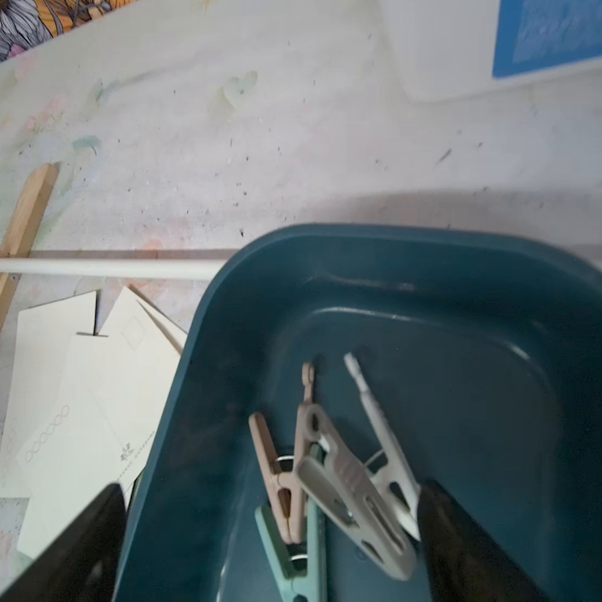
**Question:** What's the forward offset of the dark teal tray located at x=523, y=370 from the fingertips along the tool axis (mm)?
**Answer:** It's 68 mm.

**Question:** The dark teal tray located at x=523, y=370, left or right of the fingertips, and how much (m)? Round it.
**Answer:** About 0.11 m to the right, I think.

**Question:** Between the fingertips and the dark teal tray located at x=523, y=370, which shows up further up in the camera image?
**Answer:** In the camera image, the dark teal tray located at x=523, y=370 appears further up.

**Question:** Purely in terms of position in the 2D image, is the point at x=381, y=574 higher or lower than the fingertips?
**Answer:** The point at x=381, y=574 is lower in the 2D image.

